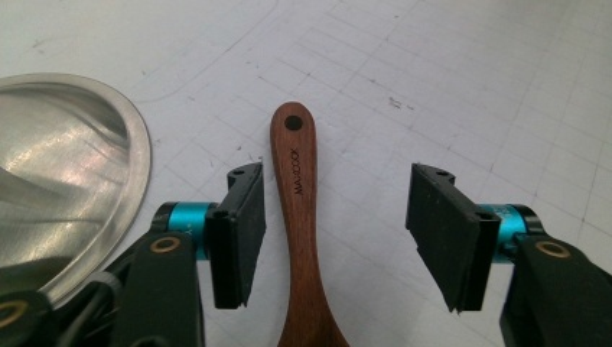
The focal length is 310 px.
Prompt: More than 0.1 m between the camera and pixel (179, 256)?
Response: no

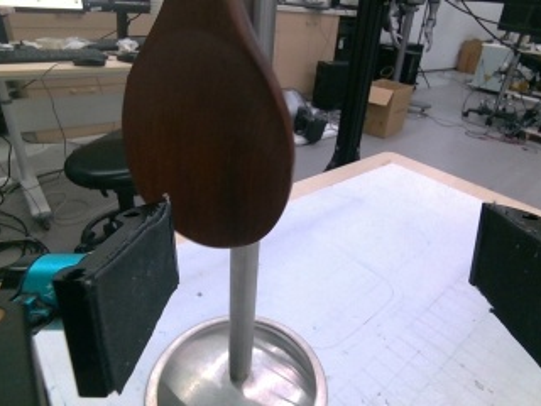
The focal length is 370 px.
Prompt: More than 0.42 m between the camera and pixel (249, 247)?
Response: no

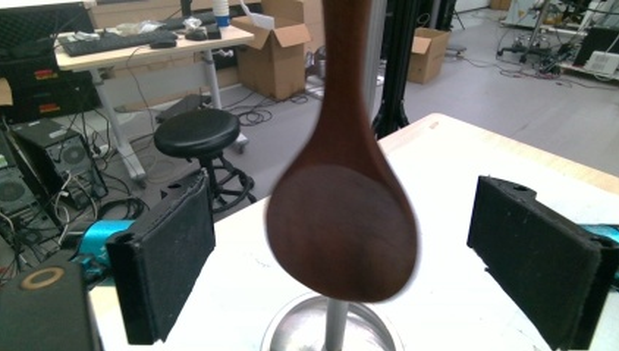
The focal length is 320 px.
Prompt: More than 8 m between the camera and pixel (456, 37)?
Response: no

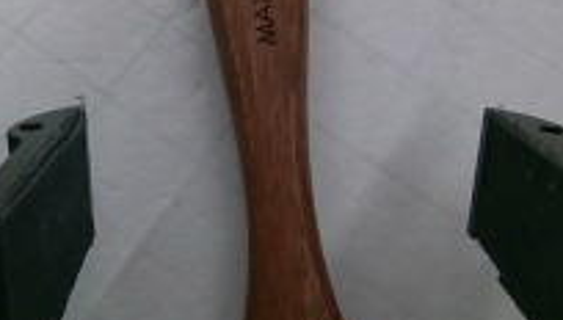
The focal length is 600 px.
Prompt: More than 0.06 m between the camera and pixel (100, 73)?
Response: yes

